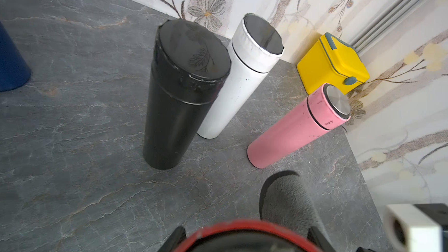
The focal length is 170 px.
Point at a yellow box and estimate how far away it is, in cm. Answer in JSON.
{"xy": [331, 63], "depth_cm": 58.0}
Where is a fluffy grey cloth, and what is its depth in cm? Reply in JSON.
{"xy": [286, 207], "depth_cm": 17.2}
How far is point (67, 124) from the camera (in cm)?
25.0
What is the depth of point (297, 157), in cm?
49.3
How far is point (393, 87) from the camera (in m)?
0.640
